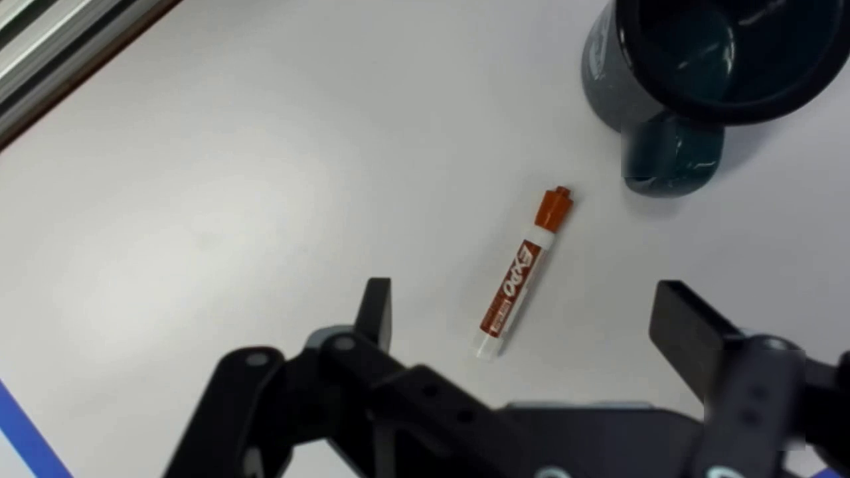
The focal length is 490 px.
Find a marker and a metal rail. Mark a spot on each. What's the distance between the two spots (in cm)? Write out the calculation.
Marker: pixel (518, 276), depth ≈ 31.7 cm
Metal rail: pixel (52, 60), depth ≈ 32.0 cm
Difference across the image ≈ 33.6 cm
Depth difference = 32.0 - 31.7 = 0.3 cm
Distance = √(difference across the image² + depth difference²) = √(33.6² + 0.3²) = 33.6 cm
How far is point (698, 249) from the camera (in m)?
0.315
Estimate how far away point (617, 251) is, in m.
0.319
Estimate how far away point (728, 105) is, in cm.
21.6
